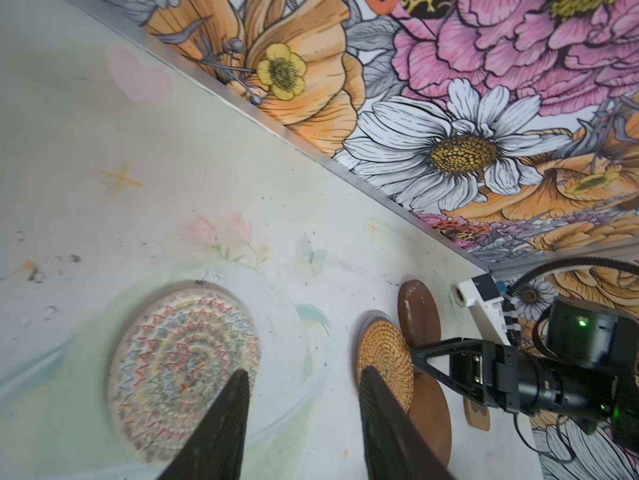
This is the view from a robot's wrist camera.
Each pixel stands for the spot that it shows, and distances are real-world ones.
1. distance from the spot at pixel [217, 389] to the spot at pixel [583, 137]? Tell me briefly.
Straight line: 0.54 metres.
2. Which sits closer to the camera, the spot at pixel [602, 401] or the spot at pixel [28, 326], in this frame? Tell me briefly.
The spot at pixel [28, 326] is closer.
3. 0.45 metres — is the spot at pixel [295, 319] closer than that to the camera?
yes
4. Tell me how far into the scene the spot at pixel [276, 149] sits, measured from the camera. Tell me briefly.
I'd estimate 0.32 metres.
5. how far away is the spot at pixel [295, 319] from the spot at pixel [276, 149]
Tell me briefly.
Roughly 0.19 metres in a straight line.
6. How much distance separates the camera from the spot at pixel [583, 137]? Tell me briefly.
Looks like 0.39 metres.
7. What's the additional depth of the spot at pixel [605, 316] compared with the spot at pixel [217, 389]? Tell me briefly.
It's 0.10 metres deeper.
